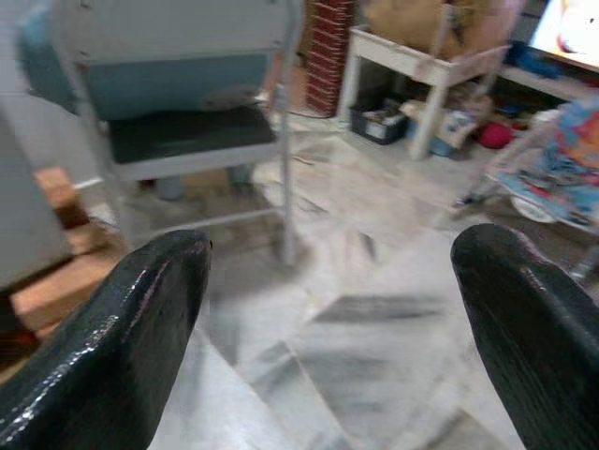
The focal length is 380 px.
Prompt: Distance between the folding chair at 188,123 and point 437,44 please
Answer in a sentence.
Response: The distance is about 88.5 cm.

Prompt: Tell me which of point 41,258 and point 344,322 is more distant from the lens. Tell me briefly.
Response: Point 344,322.

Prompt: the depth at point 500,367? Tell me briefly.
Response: 8.2 cm.

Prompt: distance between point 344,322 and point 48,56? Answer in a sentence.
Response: That's roughly 82.4 cm.

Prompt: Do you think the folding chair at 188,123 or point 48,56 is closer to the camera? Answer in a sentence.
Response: Point 48,56 is in front.

